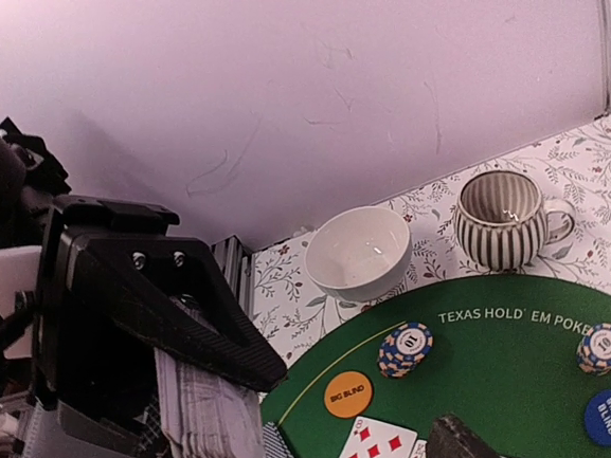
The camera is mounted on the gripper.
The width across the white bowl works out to 12cm.
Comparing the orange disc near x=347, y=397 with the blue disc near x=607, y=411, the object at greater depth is the orange disc.
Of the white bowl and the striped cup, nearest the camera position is the striped cup.
